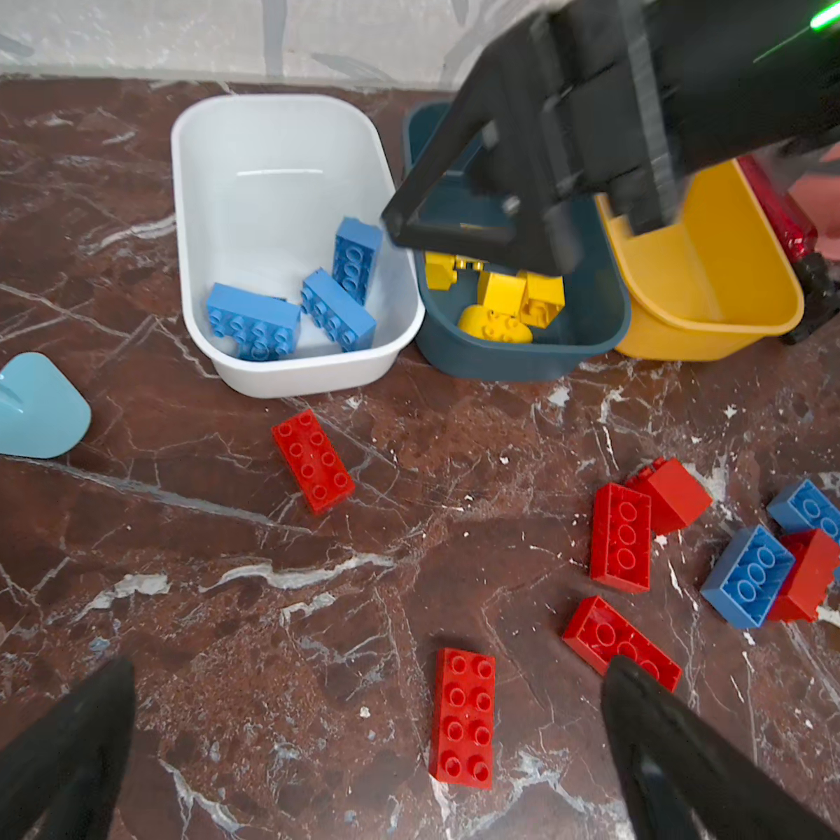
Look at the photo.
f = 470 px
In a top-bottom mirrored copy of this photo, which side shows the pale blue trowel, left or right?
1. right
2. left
2
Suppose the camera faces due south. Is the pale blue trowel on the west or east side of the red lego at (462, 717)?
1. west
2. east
2
